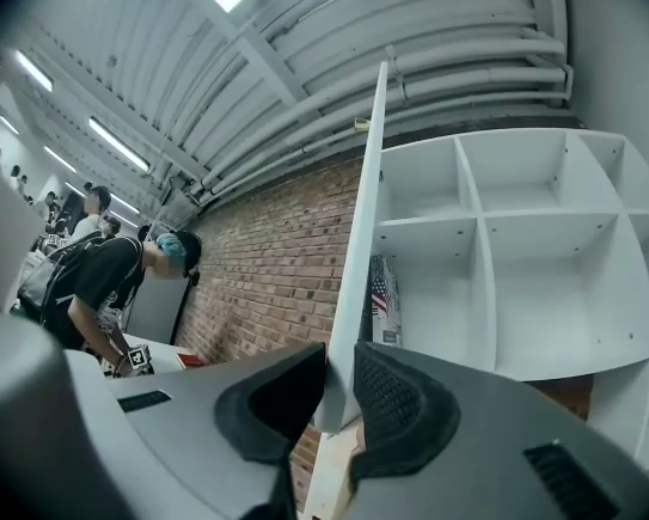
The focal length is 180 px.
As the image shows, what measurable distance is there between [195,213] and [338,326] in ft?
12.399

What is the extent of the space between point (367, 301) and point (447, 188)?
0.557 metres

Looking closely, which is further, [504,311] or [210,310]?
[210,310]

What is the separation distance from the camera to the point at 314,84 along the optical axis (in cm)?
107.9

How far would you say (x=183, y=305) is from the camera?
180.0cm

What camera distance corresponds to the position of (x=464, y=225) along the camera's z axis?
0.342 metres

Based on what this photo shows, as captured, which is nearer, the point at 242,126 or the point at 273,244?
the point at 273,244

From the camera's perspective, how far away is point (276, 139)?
159.7 cm

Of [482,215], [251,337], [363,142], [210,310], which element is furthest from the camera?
[210,310]

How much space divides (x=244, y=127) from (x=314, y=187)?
3.936ft

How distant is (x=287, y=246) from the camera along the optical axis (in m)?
1.125

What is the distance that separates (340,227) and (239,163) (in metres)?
1.688

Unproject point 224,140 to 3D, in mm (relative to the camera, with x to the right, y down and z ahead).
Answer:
(-1208, -1377, 1763)

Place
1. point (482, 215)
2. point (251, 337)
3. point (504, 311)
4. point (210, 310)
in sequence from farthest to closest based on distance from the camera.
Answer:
1. point (210, 310)
2. point (251, 337)
3. point (504, 311)
4. point (482, 215)

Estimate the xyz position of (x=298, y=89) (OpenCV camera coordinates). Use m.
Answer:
(-0.237, -1.317, 1.078)

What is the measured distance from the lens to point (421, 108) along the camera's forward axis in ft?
2.551

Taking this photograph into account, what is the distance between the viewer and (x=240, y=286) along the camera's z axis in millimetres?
1246

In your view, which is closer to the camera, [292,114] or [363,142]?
[292,114]

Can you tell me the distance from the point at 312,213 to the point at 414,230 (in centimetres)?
79.9

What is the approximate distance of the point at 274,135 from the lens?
1564 millimetres

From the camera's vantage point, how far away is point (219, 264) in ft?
5.258

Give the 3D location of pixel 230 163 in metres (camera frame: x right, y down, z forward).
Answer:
(-0.961, -0.951, 1.588)

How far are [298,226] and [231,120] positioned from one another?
151.5 centimetres
